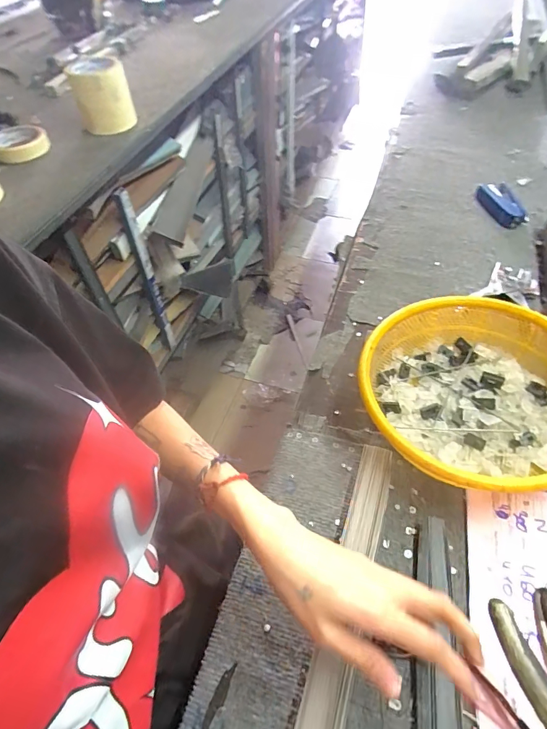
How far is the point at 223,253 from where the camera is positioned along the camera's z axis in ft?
4.321

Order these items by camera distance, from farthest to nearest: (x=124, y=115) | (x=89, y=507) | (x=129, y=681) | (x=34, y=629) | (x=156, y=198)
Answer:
(x=156, y=198) > (x=124, y=115) > (x=129, y=681) > (x=89, y=507) > (x=34, y=629)

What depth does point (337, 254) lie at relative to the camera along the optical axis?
0.677 meters

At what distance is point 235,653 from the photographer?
0.344m

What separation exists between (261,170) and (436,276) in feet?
3.575

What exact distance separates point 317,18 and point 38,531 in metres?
1.898

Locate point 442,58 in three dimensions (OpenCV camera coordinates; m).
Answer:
(0.435, -0.790, 1.051)

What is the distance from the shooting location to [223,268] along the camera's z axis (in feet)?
3.869

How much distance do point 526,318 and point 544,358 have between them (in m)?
0.050

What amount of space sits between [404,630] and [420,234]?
59.9 cm

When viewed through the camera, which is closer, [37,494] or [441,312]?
[37,494]

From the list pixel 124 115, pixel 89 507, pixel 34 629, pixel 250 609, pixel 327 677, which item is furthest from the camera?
pixel 124 115

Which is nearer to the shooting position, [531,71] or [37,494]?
[37,494]

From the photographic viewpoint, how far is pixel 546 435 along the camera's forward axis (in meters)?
0.421

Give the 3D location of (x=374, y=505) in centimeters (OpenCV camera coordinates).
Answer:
(10.1, 14.2, 40.8)

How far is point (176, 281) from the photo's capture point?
101.9 centimetres

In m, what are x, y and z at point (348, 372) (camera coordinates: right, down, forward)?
(0.096, 0.011, 0.522)

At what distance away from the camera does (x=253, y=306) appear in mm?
1867

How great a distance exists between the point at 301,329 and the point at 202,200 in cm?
80.6

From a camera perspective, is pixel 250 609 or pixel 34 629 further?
pixel 250 609

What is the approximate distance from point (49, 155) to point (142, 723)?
0.741 meters

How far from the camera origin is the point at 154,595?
1.035ft

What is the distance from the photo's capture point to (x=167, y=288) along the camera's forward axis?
1.011 m
